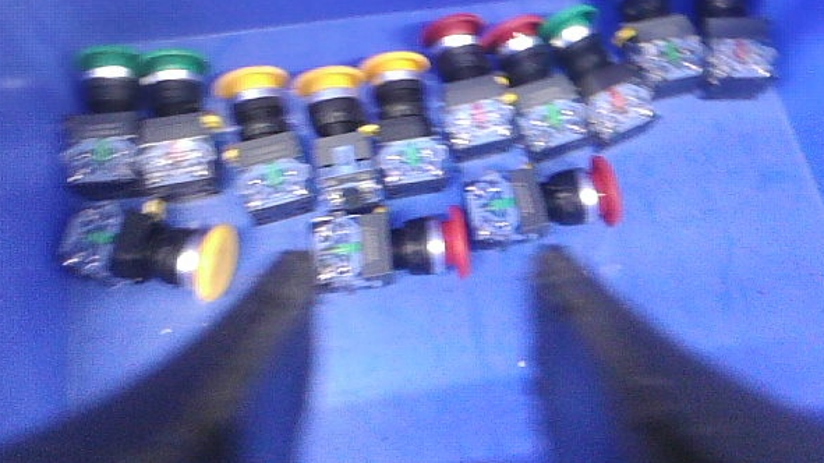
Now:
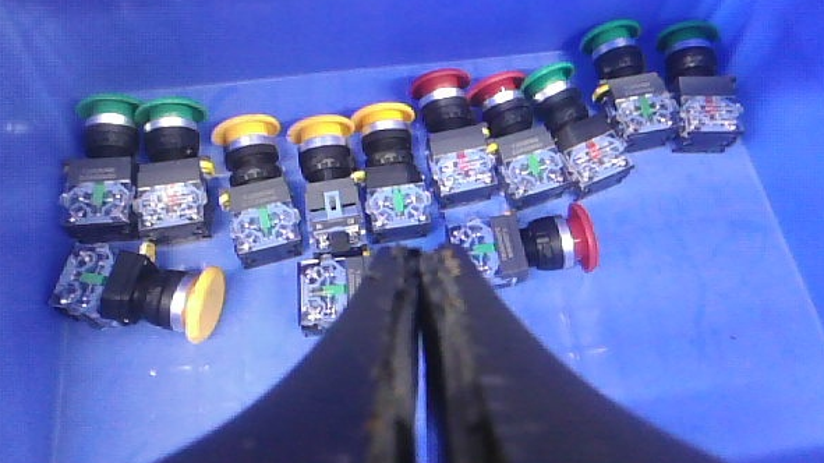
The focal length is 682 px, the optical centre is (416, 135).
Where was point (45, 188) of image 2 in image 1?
[46, 145]
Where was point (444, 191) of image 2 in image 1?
[460, 144]
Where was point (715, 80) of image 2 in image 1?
[748, 21]
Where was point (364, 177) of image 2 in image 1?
[376, 131]
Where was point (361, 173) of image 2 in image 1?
[373, 127]
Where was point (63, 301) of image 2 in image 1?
[73, 260]
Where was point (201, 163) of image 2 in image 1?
[206, 118]
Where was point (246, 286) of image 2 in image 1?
[258, 243]
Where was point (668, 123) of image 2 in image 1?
[696, 69]
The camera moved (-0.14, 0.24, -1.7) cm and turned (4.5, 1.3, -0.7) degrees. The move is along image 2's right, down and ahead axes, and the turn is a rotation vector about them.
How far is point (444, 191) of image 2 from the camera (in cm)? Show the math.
Match in image 1: (460, 144)
Lens distortion: small
With the camera's turn undone = (460, 144) rotated by (-4.5, -1.3, 0.7) degrees = (444, 198)
Shift in y = 198 − 191 = 7 px, too small to triangulate
Estimated depth ≈ 37.7 cm
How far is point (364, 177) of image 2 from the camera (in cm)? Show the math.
Match in image 1: (376, 131)
Lens distortion: small
With the camera's turn undone = (376, 131) rotated by (-4.5, -1.3, 0.7) degrees = (360, 184)
Shift in y = 184 − 177 = 7 px, too small to triangulate
Estimated depth ≈ 38.0 cm
